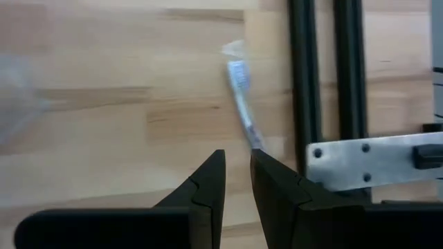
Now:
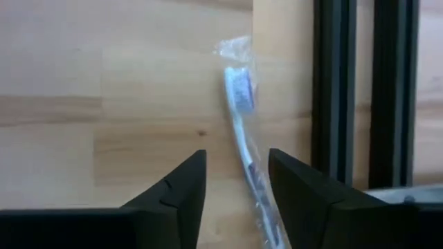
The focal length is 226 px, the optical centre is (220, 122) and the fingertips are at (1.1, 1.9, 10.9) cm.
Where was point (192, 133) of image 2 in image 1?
[208, 108]
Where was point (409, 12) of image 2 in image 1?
[355, 15]
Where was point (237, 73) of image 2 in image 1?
[236, 65]
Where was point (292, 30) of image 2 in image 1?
[272, 34]
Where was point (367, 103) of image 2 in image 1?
[332, 81]
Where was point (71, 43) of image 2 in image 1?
[124, 52]
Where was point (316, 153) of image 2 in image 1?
[297, 117]
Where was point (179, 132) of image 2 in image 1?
[201, 107]
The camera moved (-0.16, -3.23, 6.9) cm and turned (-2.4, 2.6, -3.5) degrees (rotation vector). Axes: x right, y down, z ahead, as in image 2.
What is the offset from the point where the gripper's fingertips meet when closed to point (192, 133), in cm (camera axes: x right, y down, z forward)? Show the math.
In image 1: (208, 108)
Lens distortion: small
With the camera's turn undone = (208, 108) rotated by (2.4, -2.6, 3.5) degrees = (199, 97)
Shift in y = 97 − 133 = -36 px
Pixels from centre = 97 − 122 = -25 px
Depth = (focal length × move down − pixels from centre × move ahead) ÷ shift = (226 × (-3.23) − (-25) × 6.9) ÷ (-36) = (-729.98 − (-172.5)) ÷ (-36) = -557.48 ÷ (-36) = 15.5 cm
Right of the camera = (x − centre x) × depth ÷ focal length = (192 − 220) × 15.5 ÷ 226 = -1.9 cm
Down from the camera = (y − centre y) × depth ÷ focal length = (133 − 122) × 15.5 ÷ 226 = 0.8 cm
Offset = (right, down, depth) − fingertips = (-1.9, 0.8, 15.5) − (1.1, 1.9, 10.9) = (-3.0, -1.1, 4.6) cm
Between the fingers? no
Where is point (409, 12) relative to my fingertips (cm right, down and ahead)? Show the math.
In image 1: (355, 15)
Lens distortion: small
With the camera's turn undone = (355, 15) rotated by (2.4, -2.6, 3.5) degrees = (350, 14)
Shift in x = 350 − 409 = -59 px
Pixels from centre = 350 − 220 = 130 px
Depth = (focal length × move right − pixels from centre × move ahead) ÷ shift = (226 × (-0.16) − 130 × 6.9) ÷ (-59) = (-36.16 − 897) ÷ (-59) = -933.16 ÷ (-59) = 15.8 cm
Right of the camera ≈ 13.4 cm
Down from the camera ≈ -7.8 cm
Offset = (right, down, depth) − fingertips = (13.4, -7.8, 15.8) − (1.1, 1.9, 10.9) = (12.3, -9.7, 4.9) cm
Between the fingers? no
